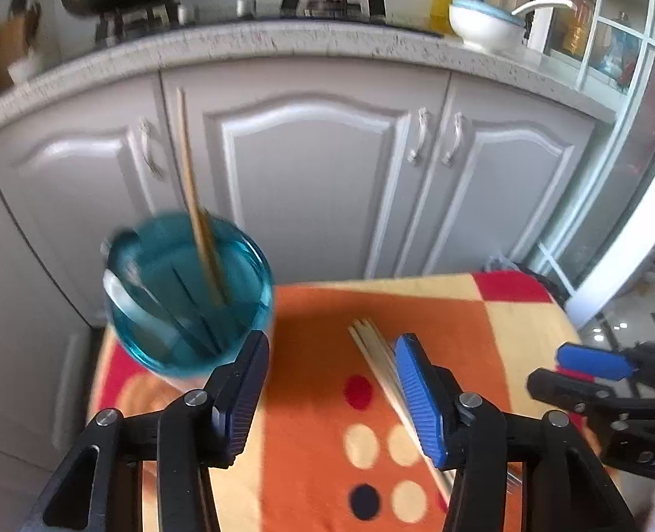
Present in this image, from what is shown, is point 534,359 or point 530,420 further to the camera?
point 534,359

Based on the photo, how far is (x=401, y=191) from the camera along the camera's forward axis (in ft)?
1.881

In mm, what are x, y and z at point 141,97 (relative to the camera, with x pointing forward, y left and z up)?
(348, 272, 245)

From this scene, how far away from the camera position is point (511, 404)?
268 millimetres

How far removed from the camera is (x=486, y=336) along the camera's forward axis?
324 mm

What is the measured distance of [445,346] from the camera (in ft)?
1.032

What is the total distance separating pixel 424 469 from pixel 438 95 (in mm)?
508

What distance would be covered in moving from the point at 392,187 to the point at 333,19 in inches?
12.80

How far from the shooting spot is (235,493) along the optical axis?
8.08 inches

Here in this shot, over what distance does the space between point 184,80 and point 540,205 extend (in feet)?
2.671

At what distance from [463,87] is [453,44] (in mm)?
81

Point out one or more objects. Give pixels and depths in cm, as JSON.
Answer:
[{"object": "white bowl", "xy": [479, 26], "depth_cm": 35.7}, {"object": "teal-rimmed utensil holder", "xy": [185, 294], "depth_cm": 23.8}]

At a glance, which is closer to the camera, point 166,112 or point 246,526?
point 246,526

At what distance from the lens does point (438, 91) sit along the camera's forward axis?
1.387ft

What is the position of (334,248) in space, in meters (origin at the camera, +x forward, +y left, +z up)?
(0.663, -0.014, 0.037)

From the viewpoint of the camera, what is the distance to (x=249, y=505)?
199 millimetres

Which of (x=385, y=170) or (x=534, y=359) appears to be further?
(x=385, y=170)

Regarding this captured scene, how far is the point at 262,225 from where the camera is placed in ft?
1.912
